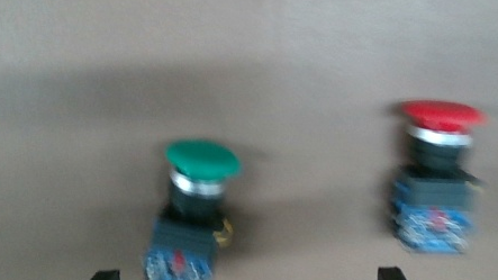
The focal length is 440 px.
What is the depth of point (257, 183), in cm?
24.1
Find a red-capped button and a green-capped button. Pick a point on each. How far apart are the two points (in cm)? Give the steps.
Red-capped button: at (444, 116), depth ≈ 21.1 cm
Green-capped button: at (199, 160), depth ≈ 21.7 cm
Gap in the image plane ≈ 12.2 cm
Depth gap = 21.7 − 21.1 = 0.6 cm
Total distance = √(gap in the image plane² + depth gap²) = √(12.2² + 0.6²) = 12.2 cm
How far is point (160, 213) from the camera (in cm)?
22.2
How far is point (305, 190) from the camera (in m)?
0.242
